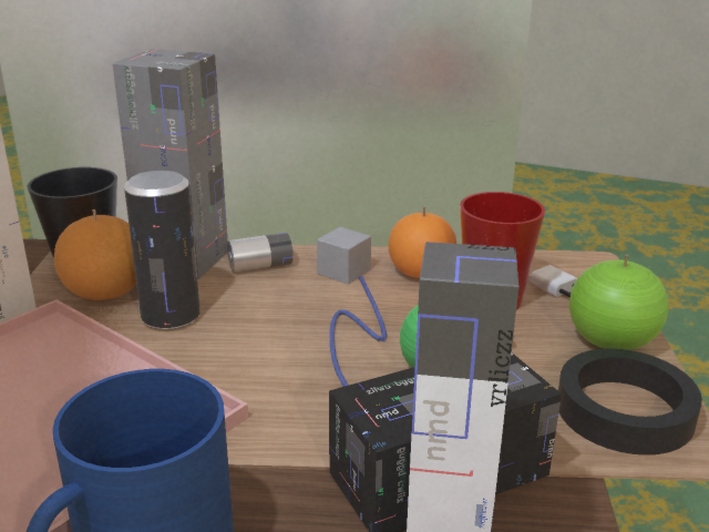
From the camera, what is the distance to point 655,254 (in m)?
2.552

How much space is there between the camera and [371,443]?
1.551 ft

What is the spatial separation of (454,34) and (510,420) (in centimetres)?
70.9

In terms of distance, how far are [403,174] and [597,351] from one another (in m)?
0.585

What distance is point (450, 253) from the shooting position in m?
0.404

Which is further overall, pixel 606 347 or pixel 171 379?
pixel 606 347

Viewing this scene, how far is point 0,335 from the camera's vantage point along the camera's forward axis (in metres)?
0.700

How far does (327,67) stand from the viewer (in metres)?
1.119

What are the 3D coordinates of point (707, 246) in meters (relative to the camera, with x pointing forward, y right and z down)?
(2.607, 1.142, -0.063)

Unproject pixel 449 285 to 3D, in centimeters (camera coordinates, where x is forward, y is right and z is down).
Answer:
(37.9, 4.5, 0.9)

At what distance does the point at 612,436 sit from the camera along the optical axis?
572mm

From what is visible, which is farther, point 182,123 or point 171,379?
point 182,123

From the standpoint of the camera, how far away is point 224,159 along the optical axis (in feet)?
3.908

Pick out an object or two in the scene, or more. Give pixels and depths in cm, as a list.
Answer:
- battery (259, 252): 80.5 cm
- can (163, 248): 67.6 cm

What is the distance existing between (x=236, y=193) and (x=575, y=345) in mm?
658

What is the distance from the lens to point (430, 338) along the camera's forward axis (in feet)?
1.291

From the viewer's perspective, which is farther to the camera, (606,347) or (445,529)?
(606,347)

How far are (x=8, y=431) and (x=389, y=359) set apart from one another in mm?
299
